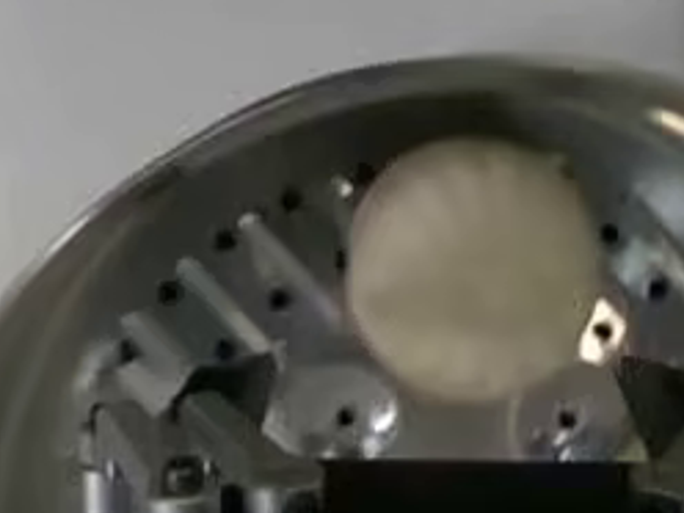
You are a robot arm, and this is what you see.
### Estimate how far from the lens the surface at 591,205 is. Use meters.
Around 0.283 m

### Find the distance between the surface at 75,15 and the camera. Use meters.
Around 0.406 m

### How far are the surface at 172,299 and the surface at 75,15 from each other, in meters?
Around 0.189 m

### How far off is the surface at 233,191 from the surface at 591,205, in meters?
Around 0.112 m

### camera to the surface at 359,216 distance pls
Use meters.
Around 0.262 m

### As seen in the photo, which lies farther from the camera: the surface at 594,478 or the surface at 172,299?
The surface at 172,299

